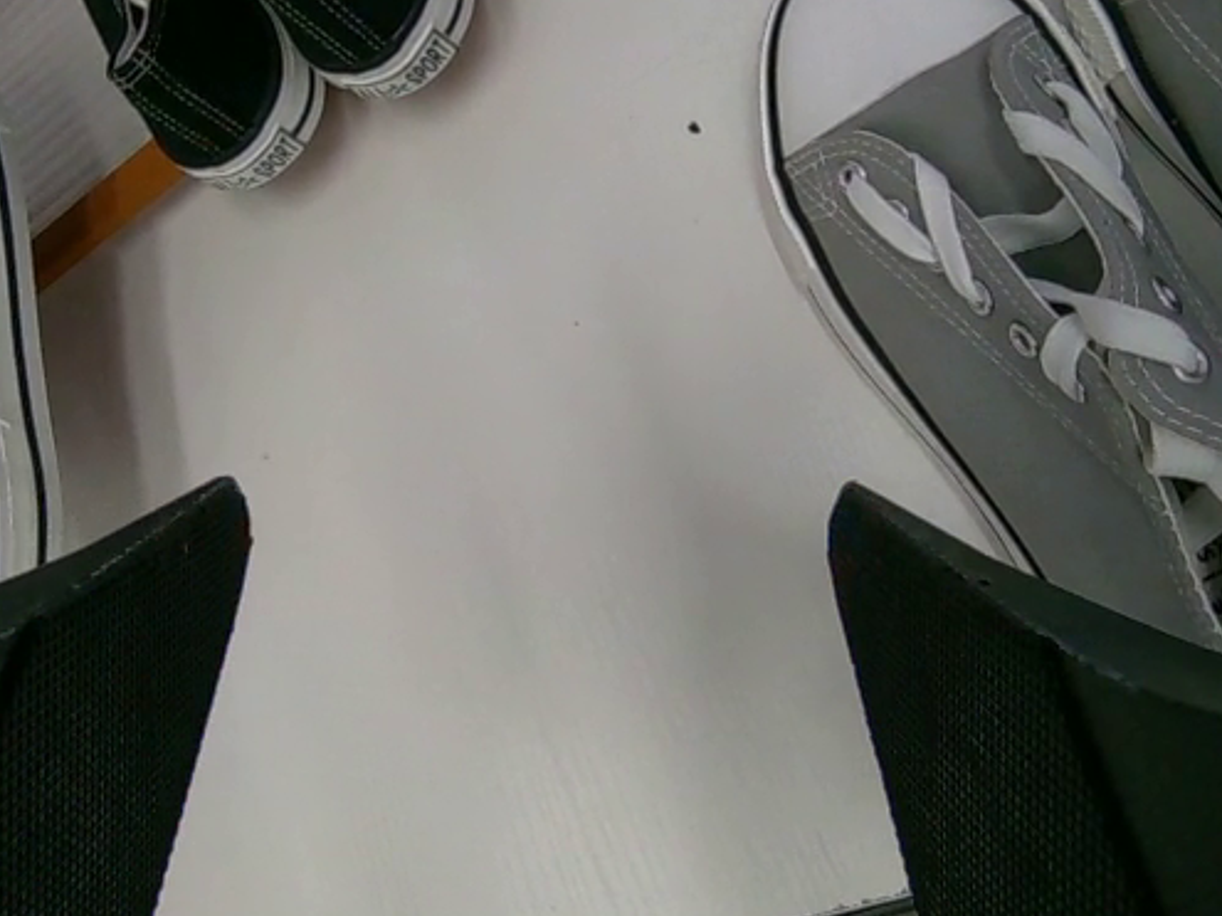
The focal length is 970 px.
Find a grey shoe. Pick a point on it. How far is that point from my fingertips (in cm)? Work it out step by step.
Where the fingertips would meet: pixel (536, 513), depth ≈ 14.9 cm
Grey shoe: pixel (971, 230), depth ≈ 23.1 cm
Forward = object depth - fingertip depth = 23.1 - 14.9 = 8.2 cm
Right of the fingertips ≈ 10.3 cm
Down from the fingertips ≈ -5.8 cm
Straight-line distance = sqrt(forward^2 + right^2 + down^2) = sqrt(8.2^2 + 10.3^2 + (-5.8)^2) = 14.4 cm
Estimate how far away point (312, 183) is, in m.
0.389
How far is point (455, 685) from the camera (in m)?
0.338
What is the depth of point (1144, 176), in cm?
26.3
